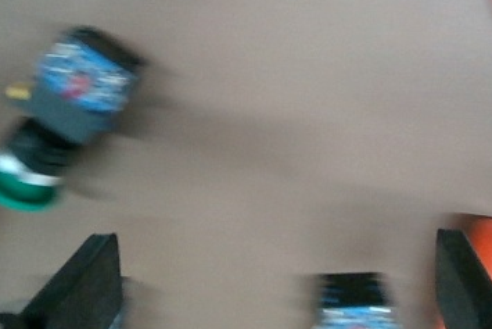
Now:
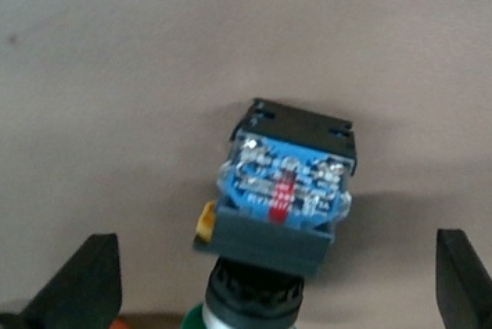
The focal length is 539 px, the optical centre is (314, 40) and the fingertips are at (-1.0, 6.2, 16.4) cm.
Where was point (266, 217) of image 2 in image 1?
[63, 94]
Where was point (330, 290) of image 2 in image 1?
[93, 171]
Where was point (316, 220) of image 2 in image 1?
[99, 107]
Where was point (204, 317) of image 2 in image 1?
out of view
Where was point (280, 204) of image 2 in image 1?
[76, 89]
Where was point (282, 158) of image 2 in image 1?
[88, 61]
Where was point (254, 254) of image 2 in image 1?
[45, 117]
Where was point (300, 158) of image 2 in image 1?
[101, 65]
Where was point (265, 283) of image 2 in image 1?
[47, 139]
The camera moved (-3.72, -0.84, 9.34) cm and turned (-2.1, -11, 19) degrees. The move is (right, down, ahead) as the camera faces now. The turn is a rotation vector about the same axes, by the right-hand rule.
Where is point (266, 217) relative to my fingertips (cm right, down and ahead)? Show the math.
Same point in image 1: (63, 94)
Lens distortion: small
Corrected for the turn = (63, 94) rotated by (2.1, 11, -19) degrees = (204, 129)
Shift in y = 129 - 217 = -88 px
Pixels from centre = 129 - 40 = 89 px
Depth = (focal length × move down - pixels from centre × move ahead) / shift = (539 × (-0.84) - 89 × 9.34) / (-88) = (-452.76 - 831.26) / (-88) = -1284.02 / (-88) = 14.6 cm
Right of the camera = (x - centre x) × depth / focal length = (266 - 314) × 14.6 / 539 = -1.3 cm
Down from the camera = (y - centre y) × depth / focal length = (217 - 40) × 14.6 / 539 = 4.8 cm
From the fingertips = (right, down, depth) - fingertips = (-1.3, 4.8, 14.6) - (-1.0, 6.2, 16.4) = (-0.3, -1.4, -1.8) cm
Would the fingertips close on that exact spot? maybe
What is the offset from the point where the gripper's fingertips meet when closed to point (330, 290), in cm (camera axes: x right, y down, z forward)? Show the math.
Same point in image 1: (93, 171)
Lens distortion: small
Corrected for the turn = (93, 171) rotated by (2.1, 11, -19) degrees = (253, 189)
Shift in y = 189 - 290 = -101 px
Pixels from centre = 189 - 40 = 149 px
Depth = (focal length × move down - pixels from centre × move ahead) / shift = (539 × (-0.84) - 149 × 9.34) / (-101) = (-452.76 - 1391.66) / (-101) = -1844.42 / (-101) = 18.3 cm
Right of the camera = (x - centre x) × depth / focal length = (330 - 314) × 18.3 / 539 = 0.5 cm
Down from the camera = (y - centre y) × depth / focal length = (290 - 40) × 18.3 / 539 = 8.5 cm
From the fingertips = (right, down, depth) - fingertips = (0.5, 8.5, 18.3) - (-1.0, 6.2, 16.4) = (1.5, 2.3, 1.9) cm
Would the fingertips close on that exact spot? no
